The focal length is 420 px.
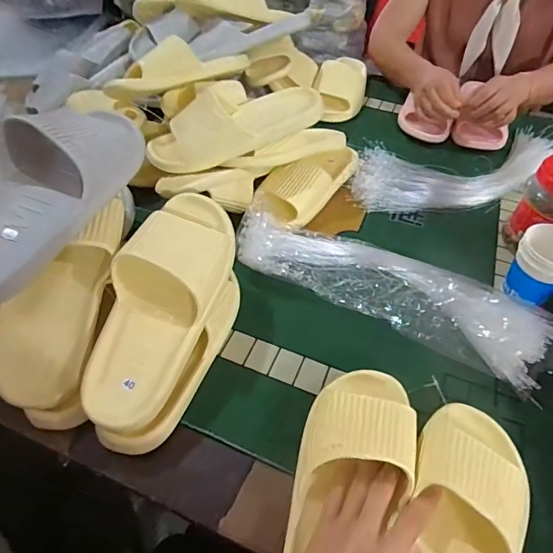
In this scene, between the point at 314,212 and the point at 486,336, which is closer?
the point at 486,336

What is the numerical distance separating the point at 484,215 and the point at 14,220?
66.1 centimetres

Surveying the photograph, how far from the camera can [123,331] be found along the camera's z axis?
43.4 cm

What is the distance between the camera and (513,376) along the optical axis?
18.52 inches

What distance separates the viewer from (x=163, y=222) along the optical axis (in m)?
0.459

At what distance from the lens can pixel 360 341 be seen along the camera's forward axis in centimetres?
52.0

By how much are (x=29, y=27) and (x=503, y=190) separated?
133.0 centimetres

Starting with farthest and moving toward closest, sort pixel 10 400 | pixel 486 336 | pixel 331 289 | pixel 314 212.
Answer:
pixel 314 212
pixel 331 289
pixel 486 336
pixel 10 400

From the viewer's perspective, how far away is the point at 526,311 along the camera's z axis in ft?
1.585

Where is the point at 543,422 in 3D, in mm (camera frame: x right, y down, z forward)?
(283, 155, 444)

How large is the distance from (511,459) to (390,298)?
0.694ft

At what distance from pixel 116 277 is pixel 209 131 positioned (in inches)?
10.43

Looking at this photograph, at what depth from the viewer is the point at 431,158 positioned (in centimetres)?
80.0

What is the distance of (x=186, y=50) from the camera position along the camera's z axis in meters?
0.645

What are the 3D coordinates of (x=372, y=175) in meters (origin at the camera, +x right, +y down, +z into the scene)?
(0.162, -0.170, 0.696)

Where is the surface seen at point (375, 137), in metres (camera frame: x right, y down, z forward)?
(0.199, -0.280, 0.829)

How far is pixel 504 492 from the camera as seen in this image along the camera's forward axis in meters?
0.362

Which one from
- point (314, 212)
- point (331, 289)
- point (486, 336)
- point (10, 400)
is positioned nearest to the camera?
point (10, 400)

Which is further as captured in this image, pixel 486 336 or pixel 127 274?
pixel 486 336

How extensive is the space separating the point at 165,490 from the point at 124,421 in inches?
3.04

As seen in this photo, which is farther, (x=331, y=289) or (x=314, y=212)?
(x=314, y=212)

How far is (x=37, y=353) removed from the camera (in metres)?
0.422

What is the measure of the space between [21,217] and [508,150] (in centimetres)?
83.1
